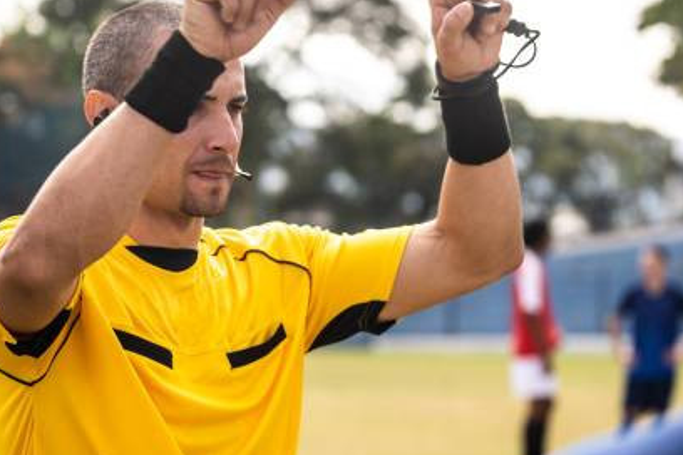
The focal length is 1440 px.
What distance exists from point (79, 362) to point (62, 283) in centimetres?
38

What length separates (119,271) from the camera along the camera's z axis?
3.22 meters

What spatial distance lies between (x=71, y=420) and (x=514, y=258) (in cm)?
111

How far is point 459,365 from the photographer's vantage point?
31512 mm

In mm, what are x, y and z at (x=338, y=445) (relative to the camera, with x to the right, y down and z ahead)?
(-28, 2458, 16171)

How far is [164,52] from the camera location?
2599mm

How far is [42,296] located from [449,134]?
991 mm

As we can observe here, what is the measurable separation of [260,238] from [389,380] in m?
23.6

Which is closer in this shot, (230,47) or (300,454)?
(230,47)

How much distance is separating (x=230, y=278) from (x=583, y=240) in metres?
46.6

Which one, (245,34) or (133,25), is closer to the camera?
(245,34)

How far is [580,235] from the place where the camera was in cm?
5153

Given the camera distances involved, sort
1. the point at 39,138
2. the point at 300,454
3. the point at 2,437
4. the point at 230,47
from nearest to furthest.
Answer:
1. the point at 230,47
2. the point at 2,437
3. the point at 300,454
4. the point at 39,138

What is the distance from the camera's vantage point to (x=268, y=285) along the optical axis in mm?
3424

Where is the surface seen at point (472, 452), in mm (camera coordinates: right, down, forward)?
(1418, 2429, 15479)

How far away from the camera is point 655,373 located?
14.6 meters

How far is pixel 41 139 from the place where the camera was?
42.9 m

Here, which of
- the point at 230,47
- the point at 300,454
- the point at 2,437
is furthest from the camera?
the point at 300,454

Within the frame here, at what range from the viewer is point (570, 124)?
52694 mm

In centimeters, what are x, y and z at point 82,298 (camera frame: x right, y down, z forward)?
(-55, 15, 304)

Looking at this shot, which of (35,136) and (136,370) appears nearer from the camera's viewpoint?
(136,370)

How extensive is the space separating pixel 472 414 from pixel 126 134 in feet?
58.3

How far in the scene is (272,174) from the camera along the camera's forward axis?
50906mm
